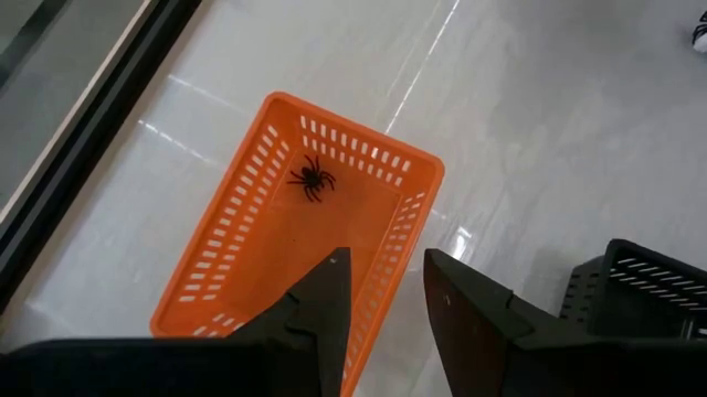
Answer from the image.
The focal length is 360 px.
Prompt: Looking at this photo, what's the depth of pixel (50, 163) (centimeters)?
Response: 24.9 cm

Prompt: Tell me how far it is between pixel (50, 163) and pixel (260, 196). (Unit: centimeters)
Response: 15.3 cm

Prompt: Which lies at a shorter distance from the camera: pixel (309, 283) or pixel (54, 24)?
Response: pixel (309, 283)

Prompt: Seen from the camera, which is farther off, pixel (545, 135) or pixel (347, 301)?
Response: pixel (545, 135)

